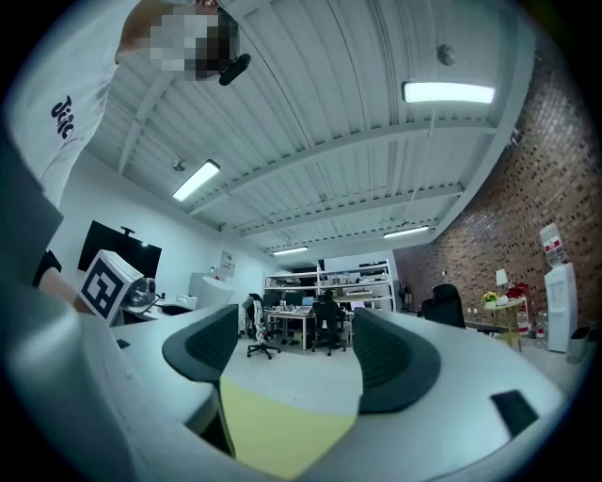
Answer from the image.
depth to point 391,132: 1.24 m.
point 166,247 distance from lens: 2.31 m.
point 374,222 camera range: 3.38 m.
point 408,141 ↔ point 374,222 distance: 2.24 m.
point 302,180–point 391,132 distance: 1.44 m.
point 364,123 ↔ point 313,195 distance: 1.45 m.
point 313,195 depth (from camera): 2.57 m.
